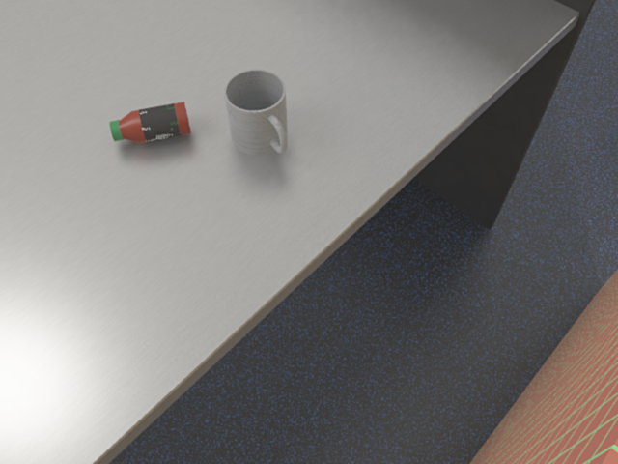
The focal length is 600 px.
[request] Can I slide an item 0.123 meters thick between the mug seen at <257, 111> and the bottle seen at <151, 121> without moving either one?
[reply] no
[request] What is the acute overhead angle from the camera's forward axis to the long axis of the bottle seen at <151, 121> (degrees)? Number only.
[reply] 76
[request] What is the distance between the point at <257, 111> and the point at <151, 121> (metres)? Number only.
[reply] 0.165
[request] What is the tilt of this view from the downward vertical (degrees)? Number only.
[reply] 34
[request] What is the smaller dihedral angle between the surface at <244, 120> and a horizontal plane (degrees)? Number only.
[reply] 90
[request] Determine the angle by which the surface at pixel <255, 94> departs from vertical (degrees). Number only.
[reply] 0
